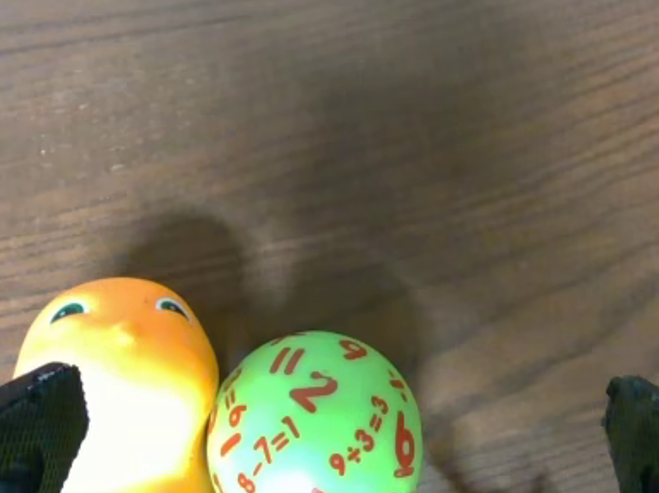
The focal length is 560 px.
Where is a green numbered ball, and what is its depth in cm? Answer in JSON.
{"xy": [314, 445], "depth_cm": 14.4}
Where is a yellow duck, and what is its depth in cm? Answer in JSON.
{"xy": [118, 327], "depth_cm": 15.6}
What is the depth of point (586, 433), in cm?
20.5
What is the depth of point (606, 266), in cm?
22.0
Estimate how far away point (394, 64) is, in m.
0.24
